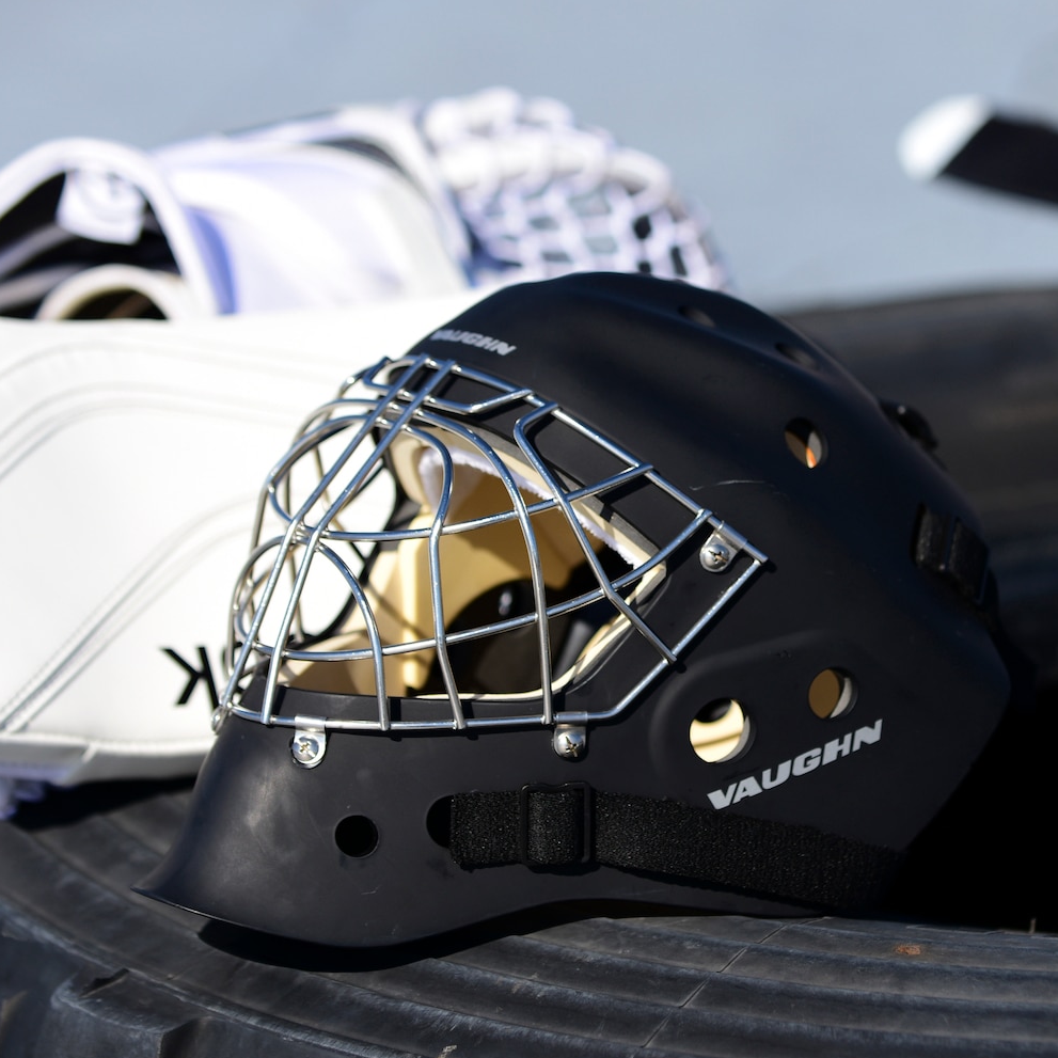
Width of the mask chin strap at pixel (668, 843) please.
25 millimetres
